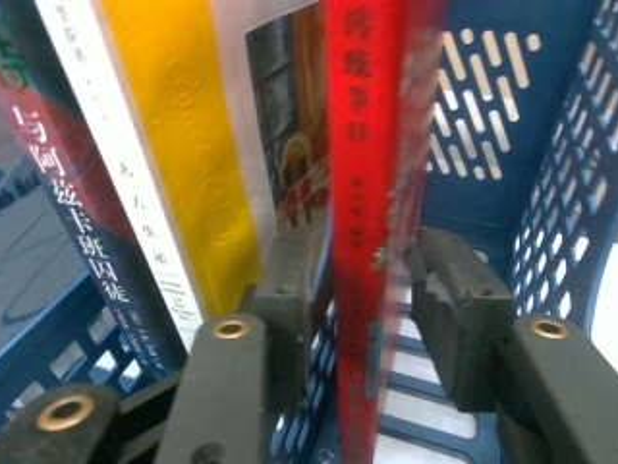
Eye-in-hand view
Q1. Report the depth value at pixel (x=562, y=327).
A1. 67 mm.

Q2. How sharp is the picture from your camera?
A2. It is somewhat soft and blurry, so the smaller printed text is hard to read.

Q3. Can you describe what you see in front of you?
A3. I see my dark gripper fingers on either side of a red book with Chinese characters on its spine, with other books leaning to the left in a blue perforated plastic basket.

